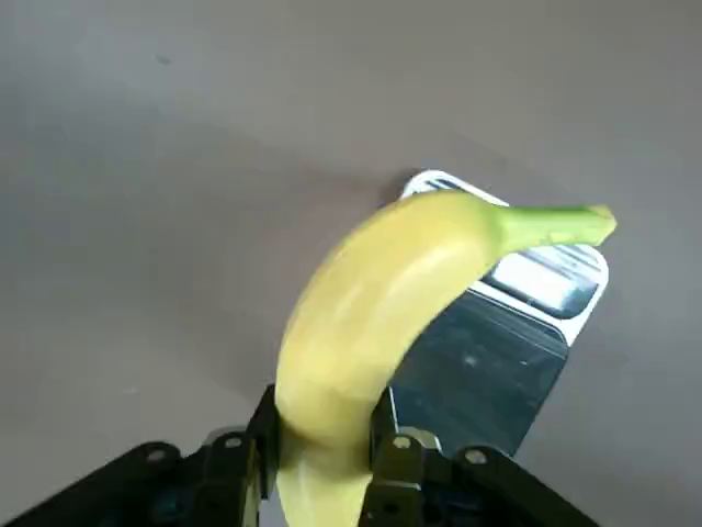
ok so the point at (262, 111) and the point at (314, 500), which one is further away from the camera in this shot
the point at (262, 111)
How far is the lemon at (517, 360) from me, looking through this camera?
lemon not found
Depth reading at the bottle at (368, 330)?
not found
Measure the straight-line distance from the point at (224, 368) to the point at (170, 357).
0.038 m
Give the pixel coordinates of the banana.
(369, 320)
